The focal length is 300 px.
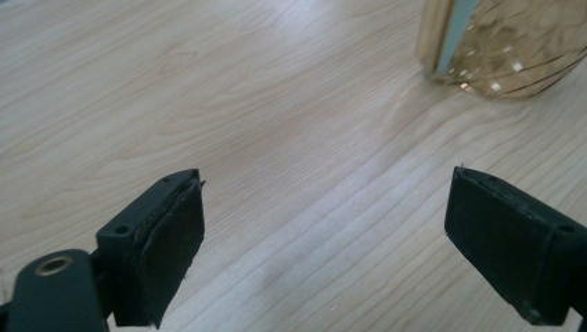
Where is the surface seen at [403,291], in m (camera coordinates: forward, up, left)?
(0.147, -0.061, -0.054)

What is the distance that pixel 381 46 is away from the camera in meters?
0.219

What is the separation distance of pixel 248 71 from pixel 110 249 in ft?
0.593

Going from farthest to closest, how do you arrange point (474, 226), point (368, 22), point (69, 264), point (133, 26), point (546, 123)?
point (133, 26) → point (368, 22) → point (546, 123) → point (474, 226) → point (69, 264)

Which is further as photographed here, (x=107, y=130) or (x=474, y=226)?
(x=107, y=130)

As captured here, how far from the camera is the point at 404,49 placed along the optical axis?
0.216 metres

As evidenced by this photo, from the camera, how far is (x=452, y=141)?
0.593 feet

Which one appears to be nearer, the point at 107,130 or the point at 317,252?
the point at 317,252

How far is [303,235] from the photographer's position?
16.3 cm

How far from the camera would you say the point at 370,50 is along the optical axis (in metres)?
0.219

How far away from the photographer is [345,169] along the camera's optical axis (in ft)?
0.586

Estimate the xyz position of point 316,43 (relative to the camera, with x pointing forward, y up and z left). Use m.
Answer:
(0.226, 0.092, -0.017)

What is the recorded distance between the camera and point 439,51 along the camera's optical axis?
0.165 meters

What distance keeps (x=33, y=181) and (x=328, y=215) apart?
0.191 metres

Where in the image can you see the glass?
[512, 47]

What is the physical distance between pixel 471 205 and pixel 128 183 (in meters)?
0.185

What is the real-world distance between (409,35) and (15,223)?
29.0cm

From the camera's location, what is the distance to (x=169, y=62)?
23.0 centimetres
